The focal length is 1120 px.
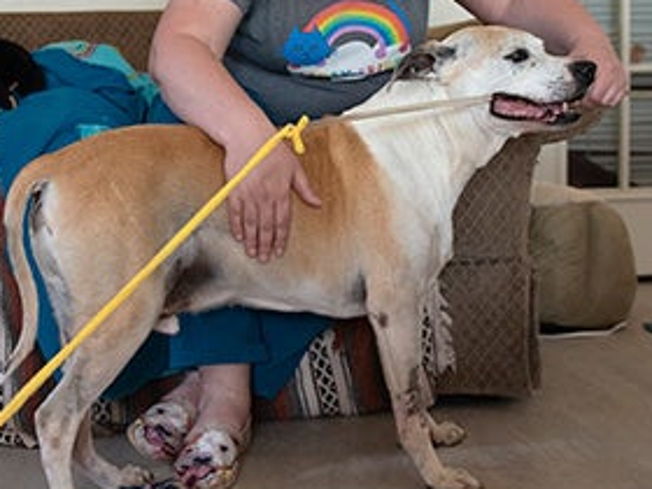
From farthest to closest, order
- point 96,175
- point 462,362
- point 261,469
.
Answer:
point 462,362, point 261,469, point 96,175

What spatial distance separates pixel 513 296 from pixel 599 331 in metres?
0.77

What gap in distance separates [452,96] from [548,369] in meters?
0.91

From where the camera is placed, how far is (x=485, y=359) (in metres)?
2.08

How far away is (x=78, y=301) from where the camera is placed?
1.48 metres

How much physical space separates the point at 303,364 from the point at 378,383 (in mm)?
146

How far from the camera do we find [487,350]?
208cm

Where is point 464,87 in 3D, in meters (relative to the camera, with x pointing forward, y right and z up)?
(1.68, 0.20, 0.23)

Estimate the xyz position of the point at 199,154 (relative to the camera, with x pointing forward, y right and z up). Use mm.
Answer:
(1577, -181, 128)

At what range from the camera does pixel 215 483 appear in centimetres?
163

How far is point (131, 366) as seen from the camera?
1.83m

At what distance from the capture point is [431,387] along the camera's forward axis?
6.73 feet

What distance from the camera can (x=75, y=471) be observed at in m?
1.69

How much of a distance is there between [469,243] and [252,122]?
645 mm

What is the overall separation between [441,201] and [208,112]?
379 mm

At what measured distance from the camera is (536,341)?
211 cm

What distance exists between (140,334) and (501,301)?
31.4 inches

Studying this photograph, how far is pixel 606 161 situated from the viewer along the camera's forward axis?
11.5 ft

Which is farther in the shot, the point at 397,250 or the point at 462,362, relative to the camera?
the point at 462,362

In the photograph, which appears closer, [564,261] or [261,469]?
[261,469]

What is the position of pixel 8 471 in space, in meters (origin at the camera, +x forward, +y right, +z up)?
(1.75, -0.50, -0.36)

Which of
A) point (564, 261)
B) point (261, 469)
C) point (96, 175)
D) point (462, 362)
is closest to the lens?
point (96, 175)

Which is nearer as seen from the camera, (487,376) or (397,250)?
(397,250)
